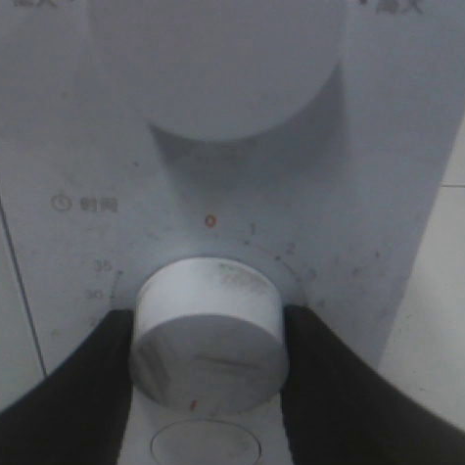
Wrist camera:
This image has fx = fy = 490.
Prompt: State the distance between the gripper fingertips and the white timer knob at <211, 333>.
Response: 19 millimetres.

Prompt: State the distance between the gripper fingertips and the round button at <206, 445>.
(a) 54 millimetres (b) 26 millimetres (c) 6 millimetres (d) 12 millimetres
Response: a

